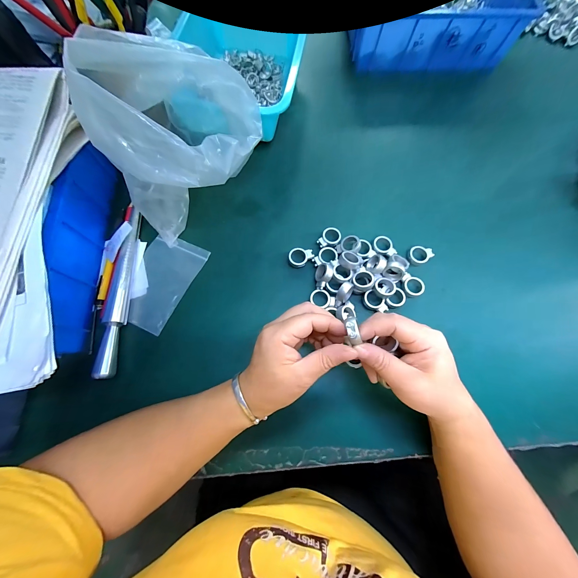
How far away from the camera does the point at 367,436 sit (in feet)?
0.880

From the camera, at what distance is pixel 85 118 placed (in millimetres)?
204

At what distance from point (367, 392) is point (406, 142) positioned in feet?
1.330

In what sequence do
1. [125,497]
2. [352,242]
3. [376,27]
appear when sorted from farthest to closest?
[376,27] > [352,242] > [125,497]

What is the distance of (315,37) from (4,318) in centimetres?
64.2

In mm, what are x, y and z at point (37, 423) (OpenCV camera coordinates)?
(-277, 148, 267)

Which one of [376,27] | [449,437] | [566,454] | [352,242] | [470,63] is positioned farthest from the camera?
[566,454]

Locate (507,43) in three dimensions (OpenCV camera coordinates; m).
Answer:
(0.376, -0.423, 0.419)

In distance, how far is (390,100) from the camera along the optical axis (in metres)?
0.438

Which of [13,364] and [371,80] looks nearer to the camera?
[13,364]

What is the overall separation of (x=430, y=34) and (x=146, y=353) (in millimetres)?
659

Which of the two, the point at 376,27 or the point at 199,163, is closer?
the point at 199,163

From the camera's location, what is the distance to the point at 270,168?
14.85 inches

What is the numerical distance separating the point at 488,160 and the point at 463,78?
19.7cm

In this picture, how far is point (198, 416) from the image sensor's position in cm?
21.8

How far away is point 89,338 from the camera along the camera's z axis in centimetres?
29.3

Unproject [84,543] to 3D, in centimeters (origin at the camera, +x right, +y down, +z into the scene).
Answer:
(-13.8, 17.1, 16.4)

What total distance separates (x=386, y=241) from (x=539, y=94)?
0.472 metres

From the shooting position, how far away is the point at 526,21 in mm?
395

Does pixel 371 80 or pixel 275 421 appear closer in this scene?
pixel 275 421

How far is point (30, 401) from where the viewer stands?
0.270m

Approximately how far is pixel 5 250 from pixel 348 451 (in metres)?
0.376

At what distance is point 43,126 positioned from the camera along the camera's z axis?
0.222 m
